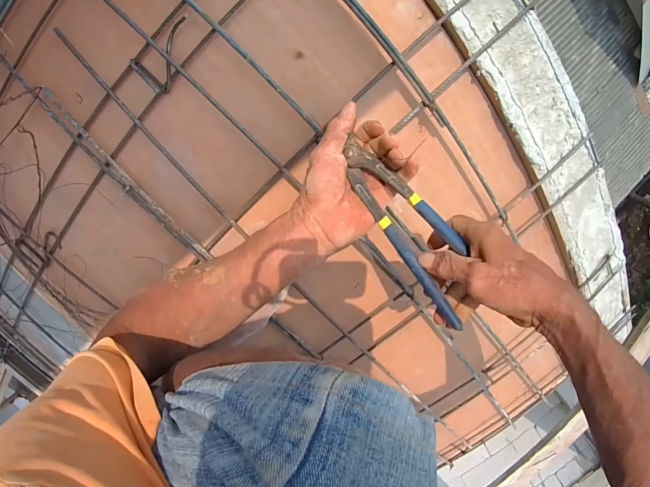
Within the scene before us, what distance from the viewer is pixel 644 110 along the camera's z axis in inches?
175.47

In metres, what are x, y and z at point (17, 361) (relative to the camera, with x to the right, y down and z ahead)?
(-0.602, 0.248, 0.539)

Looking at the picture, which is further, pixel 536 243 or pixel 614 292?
pixel 614 292

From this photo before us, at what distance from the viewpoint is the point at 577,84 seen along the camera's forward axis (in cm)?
439.0

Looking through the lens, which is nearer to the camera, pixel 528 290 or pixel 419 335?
pixel 528 290

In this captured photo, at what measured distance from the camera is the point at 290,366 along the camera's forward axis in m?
0.182

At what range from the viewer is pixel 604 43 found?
393.0 centimetres

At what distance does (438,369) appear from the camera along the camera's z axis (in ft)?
1.961

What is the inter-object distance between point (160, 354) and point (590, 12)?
626.2cm

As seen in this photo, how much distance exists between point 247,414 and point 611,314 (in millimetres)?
779

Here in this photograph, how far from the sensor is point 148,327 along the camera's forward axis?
0.973ft

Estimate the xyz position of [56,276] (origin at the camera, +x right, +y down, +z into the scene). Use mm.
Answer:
(-360, 50, 416)

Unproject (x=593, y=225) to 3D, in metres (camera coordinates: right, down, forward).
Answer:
(0.431, -0.021, 0.495)

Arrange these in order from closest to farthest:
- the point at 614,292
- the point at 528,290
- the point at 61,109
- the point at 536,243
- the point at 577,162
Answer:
the point at 528,290 → the point at 61,109 → the point at 577,162 → the point at 536,243 → the point at 614,292

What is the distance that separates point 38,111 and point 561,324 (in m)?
0.554

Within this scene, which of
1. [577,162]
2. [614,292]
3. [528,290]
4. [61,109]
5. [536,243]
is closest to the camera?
[528,290]

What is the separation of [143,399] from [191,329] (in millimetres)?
118

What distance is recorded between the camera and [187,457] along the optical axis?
15.6cm

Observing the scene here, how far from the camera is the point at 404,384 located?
59.1 centimetres

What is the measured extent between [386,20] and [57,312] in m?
0.591

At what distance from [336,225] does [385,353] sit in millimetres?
304

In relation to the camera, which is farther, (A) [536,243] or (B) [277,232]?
(A) [536,243]

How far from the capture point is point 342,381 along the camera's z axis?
0.163m
